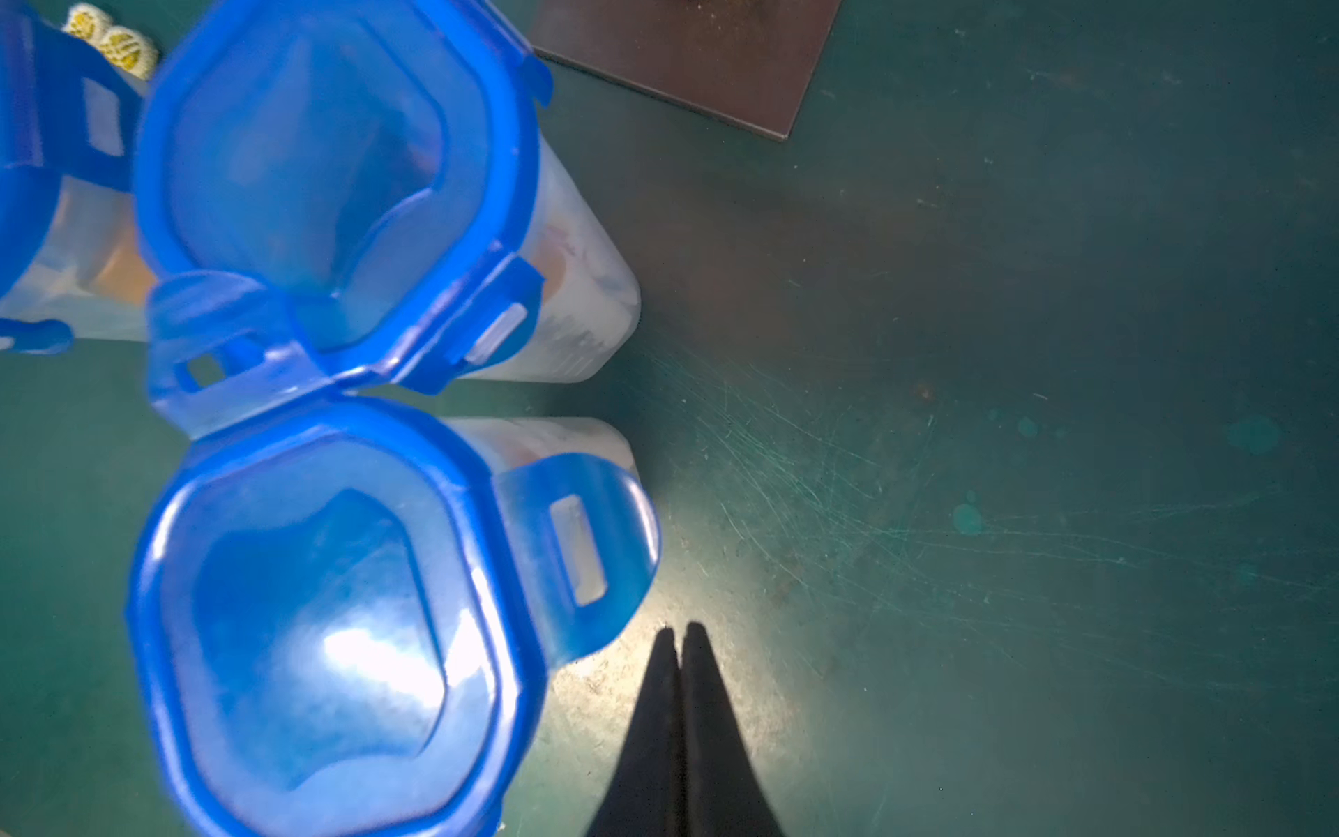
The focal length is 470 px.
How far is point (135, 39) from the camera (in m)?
0.268
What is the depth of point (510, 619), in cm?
8.7
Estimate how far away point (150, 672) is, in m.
0.091
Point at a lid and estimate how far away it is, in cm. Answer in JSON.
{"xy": [341, 132], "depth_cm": 9.8}
